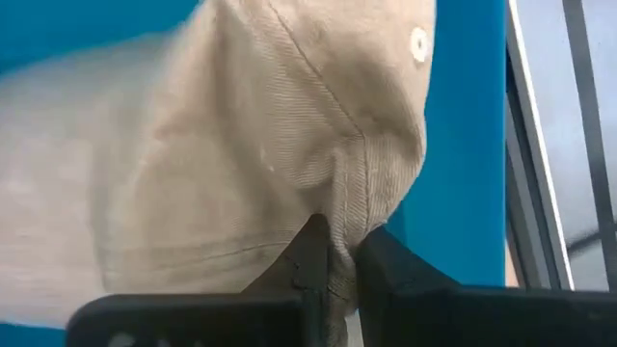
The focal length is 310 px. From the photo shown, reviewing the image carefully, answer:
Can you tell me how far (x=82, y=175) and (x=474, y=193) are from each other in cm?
16.9

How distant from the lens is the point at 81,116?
122mm

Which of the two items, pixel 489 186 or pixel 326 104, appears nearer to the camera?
pixel 326 104

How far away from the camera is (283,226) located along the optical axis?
0.113m

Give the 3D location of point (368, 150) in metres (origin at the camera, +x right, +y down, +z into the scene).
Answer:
(0.020, -0.008, 0.098)

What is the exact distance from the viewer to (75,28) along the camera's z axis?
0.129 metres

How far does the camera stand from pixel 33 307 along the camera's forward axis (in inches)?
5.36

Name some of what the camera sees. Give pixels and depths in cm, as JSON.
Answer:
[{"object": "tan hat", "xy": [270, 164], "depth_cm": 10.7}]

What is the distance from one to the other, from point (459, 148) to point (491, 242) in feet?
0.147

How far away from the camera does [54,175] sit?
0.127 metres

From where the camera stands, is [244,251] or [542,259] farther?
[542,259]

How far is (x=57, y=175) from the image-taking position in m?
0.127

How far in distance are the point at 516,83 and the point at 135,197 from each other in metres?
0.199

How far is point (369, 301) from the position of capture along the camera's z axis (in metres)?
0.075

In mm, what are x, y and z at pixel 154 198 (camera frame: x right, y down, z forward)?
(-58, 8, 120)

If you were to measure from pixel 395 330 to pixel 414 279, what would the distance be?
0.011 metres

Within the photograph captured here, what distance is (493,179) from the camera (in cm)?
13.2

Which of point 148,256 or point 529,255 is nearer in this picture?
point 148,256
